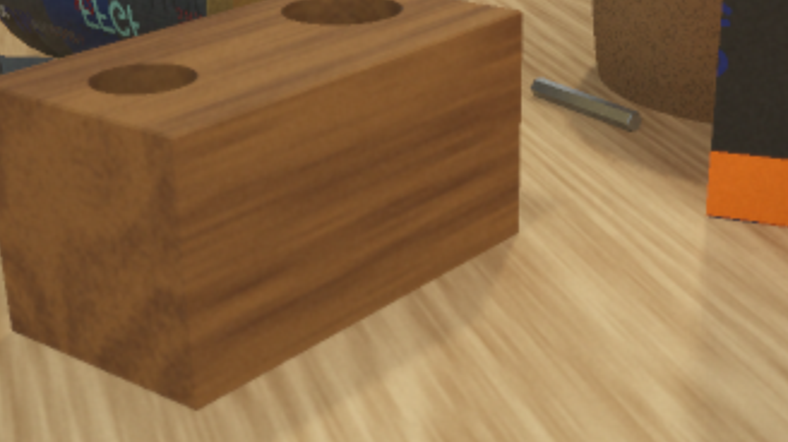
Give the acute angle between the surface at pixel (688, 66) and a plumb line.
5 deg
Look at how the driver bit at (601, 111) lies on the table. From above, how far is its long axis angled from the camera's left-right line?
56 deg
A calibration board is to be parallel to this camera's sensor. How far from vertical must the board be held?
22 deg
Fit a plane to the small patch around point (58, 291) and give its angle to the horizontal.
90 deg
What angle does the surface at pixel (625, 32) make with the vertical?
4 deg
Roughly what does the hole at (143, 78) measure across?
1.9 centimeters
